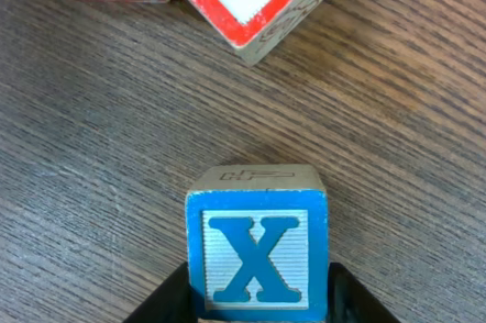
Q: Find the depth of the cube seen at (255, 204). Answer in a sentence.
A: The scene depth at the cube seen at (255, 204) is 77 millimeters.
Q: Before approaching the cube seen at (255, 204), how far must I move horizontally and vertically to be lined up? Answer in a sentence.
A: Before approaching the cube seen at (255, 204), the arm must first move 1 millimeter left and 28 millimeters up.
